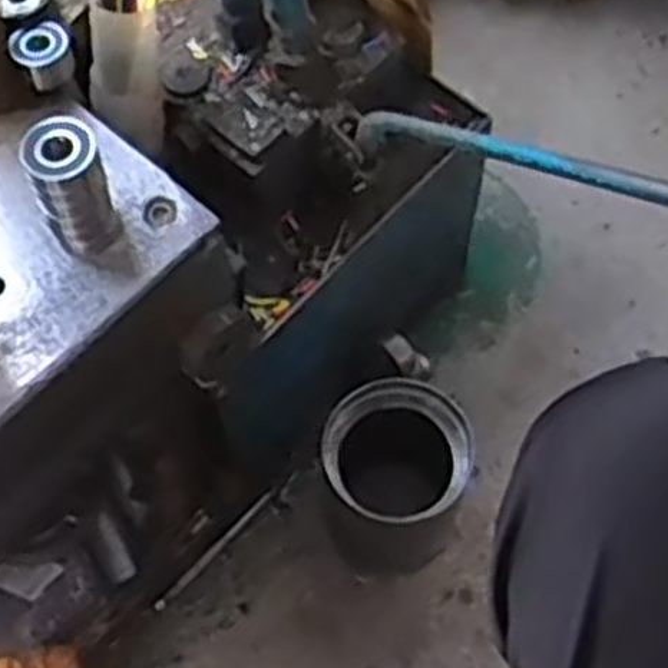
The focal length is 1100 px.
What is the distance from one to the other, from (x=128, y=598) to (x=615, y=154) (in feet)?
2.372

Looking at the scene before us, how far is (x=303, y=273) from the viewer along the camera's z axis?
84.7cm

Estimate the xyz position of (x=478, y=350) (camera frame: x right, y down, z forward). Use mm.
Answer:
(147, 17, 1110)

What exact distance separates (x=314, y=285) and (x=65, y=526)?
31.5 centimetres

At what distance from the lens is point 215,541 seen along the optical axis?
1017 mm

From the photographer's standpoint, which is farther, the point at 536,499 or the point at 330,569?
the point at 330,569

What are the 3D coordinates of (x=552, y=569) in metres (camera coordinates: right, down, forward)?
(0.112, 0.121, 0.556)

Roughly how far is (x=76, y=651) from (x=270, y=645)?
0.560 ft

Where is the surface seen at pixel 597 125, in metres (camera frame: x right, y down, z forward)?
(0.300, -0.237, 1.251)

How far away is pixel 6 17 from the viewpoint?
2.220 ft

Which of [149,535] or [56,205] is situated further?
[149,535]

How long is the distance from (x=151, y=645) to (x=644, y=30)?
2.948 ft

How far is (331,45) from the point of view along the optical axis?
812 millimetres

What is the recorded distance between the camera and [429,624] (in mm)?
985

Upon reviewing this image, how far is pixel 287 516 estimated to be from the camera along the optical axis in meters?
1.030

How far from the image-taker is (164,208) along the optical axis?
65.0 centimetres

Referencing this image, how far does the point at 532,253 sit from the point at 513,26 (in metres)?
0.302

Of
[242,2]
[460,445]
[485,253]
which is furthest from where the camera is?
[485,253]

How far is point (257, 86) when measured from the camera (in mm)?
793

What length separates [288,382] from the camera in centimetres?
90.3

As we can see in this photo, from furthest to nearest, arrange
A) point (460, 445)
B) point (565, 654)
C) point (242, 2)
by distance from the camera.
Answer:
point (460, 445)
point (242, 2)
point (565, 654)

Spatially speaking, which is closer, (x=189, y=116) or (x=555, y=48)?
(x=189, y=116)

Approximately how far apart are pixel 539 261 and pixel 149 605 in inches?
20.71
